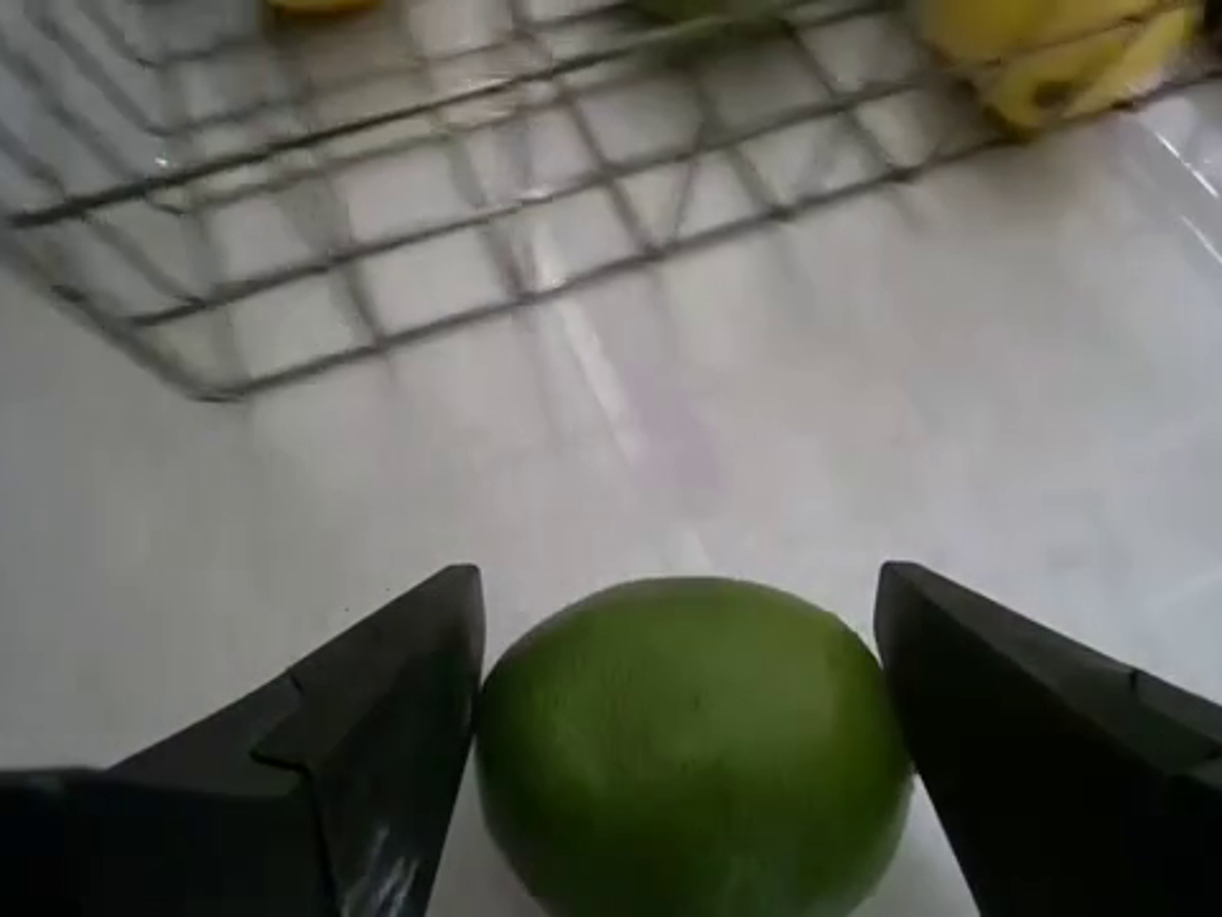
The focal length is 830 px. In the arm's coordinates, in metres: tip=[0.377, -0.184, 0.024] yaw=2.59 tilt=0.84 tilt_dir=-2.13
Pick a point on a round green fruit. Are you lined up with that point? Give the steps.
Round green fruit: pixel (698, 750)
Spot straight below the gripper: (677, 603)
Error right in the picture ≈ 0.000 m
Error up in the picture ≈ -0.020 m
Picture right, in the arm's axes = (cos(yaw), sin(yaw)) = (cos(2.59), sin(2.59)) = (-0.852, 0.524)
Picture up, in the arm's axes = (-sin(yaw), cos(yaw)) = (-0.524, -0.852)
Move = error right * picture right + error up * picture up = 0.000 * (-0.852, 0.524) + (-0.020) * (-0.524, -0.852) = (0.010, 0.017) m
Target = tip + move = (0.377, -0.184) + (0.010, 0.017) = (0.387, -0.167) m
Length of the move = sqrt(0.010^2 + 0.017^2) = 0.01972 m
Lined up (within 0.02 m)? 0.01972 < 0.02, so yes
